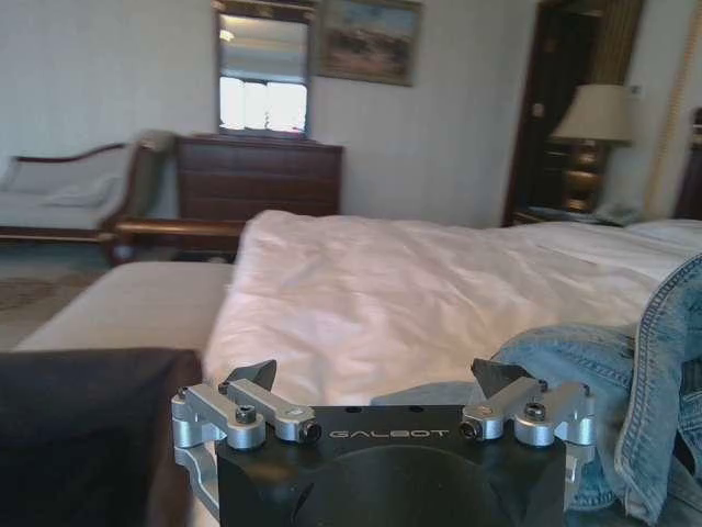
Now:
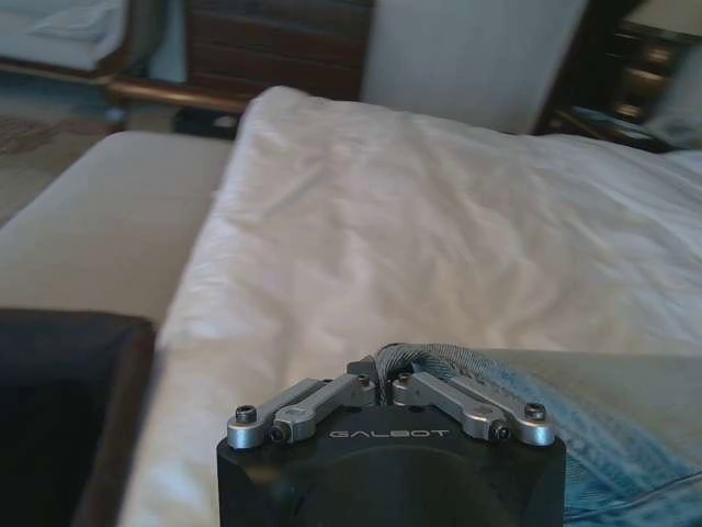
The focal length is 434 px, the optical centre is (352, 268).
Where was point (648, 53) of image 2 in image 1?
[578, 157]
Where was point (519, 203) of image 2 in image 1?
[502, 268]
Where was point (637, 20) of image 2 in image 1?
[562, 134]
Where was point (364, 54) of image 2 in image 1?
[338, 190]
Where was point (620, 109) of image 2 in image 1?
[569, 204]
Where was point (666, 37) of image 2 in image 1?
[589, 144]
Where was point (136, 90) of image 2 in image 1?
[143, 226]
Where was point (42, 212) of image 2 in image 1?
[61, 327]
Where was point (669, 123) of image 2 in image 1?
[613, 208]
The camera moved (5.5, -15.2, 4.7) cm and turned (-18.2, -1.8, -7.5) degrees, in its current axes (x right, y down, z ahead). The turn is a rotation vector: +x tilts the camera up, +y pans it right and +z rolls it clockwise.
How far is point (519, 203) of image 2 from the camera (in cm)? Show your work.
In image 1: (502, 268)
Lens distortion: small
With the camera's turn undone = (502, 268) rotated by (18.2, 1.8, 7.5) degrees = (533, 147)
Parallax in y = 147 - 203 = -56 px
Pixels from centre = 147 - 268 = -121 px
Depth = (focal length * move down - pixels from centre * move ahead) / parallax = (434 * (-15.2) - (-121) * 4.7) / (-56) = (-6596.8 - (-568.7)) / (-56) = -6028.1 / (-56) = 107.6 cm
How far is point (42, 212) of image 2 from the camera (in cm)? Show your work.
In image 1: (61, 327)
Lens distortion: small
With the camera's turn undone = (61, 327) rotated by (18.2, 1.8, 7.5) degrees = (78, 150)
Parallax in y = 150 - 212 = -62 px
Pixels from centre = 150 - 268 = -118 px
Depth = (focal length * move down - pixels from centre * move ahead) / parallax = (434 * (-15.2) - (-118) * 4.7) / (-62) = (-6596.8 - (-554.6)) / (-62) = -6042.2 / (-62) = 97.5 cm
